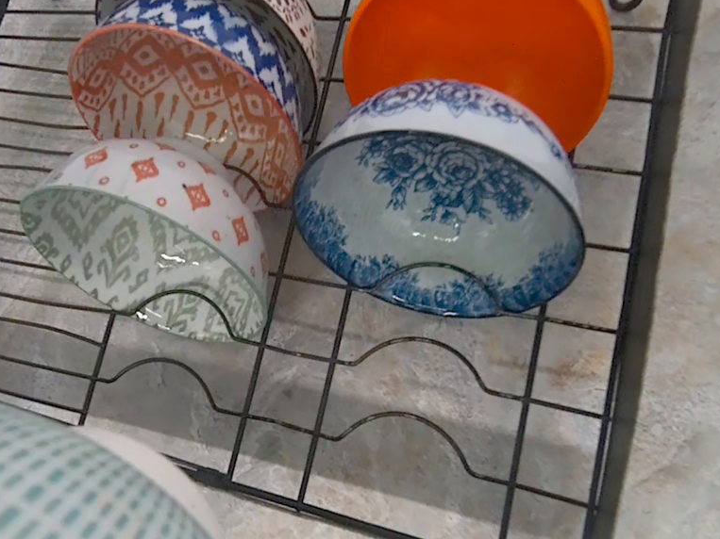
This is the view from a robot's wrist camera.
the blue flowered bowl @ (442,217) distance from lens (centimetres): 32.9
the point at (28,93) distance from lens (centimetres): 43.3
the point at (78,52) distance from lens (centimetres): 29.9
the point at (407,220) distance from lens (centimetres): 33.1
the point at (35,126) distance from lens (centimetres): 42.6
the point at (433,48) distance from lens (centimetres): 31.5
